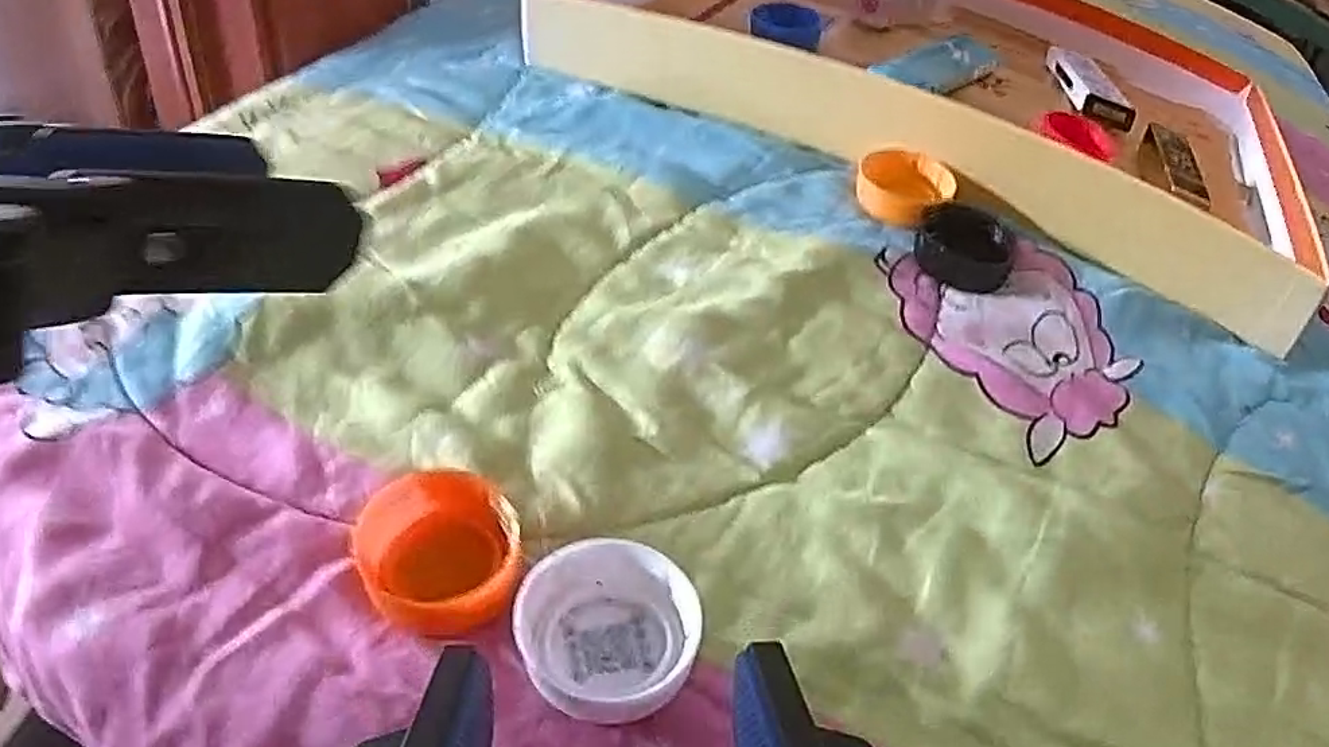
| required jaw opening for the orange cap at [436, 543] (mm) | 31 |
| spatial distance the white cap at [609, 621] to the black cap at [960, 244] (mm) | 154 |
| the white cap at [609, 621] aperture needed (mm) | 32 |
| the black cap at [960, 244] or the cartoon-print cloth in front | cartoon-print cloth |
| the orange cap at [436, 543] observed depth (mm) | 152 |
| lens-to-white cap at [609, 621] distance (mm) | 145 |
